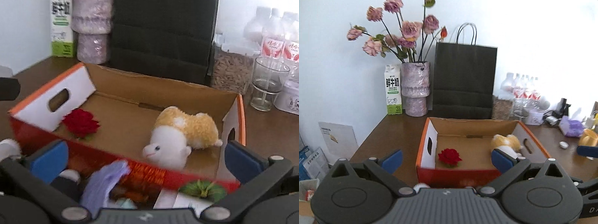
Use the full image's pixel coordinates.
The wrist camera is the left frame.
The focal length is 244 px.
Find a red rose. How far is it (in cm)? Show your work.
Position in the image: (80, 123)
Edge pixels: (70, 133), (92, 114)
Size in the image = √((92 − 70)² + (133 − 114)²) = 29 px
True size ≈ 5.0 cm
Distance from the camera = focal length × true size / size in the image = 244 × 5.0 / 29 = 42.1 cm
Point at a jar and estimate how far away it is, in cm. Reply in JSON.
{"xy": [230, 73], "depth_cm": 56.9}
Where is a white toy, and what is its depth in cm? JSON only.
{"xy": [2, 147], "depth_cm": 30.2}
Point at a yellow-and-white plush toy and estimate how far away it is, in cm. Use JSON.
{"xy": [184, 133], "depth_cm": 35.9}
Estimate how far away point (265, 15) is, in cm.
57.8
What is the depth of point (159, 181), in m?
0.270
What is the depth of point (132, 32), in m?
0.613
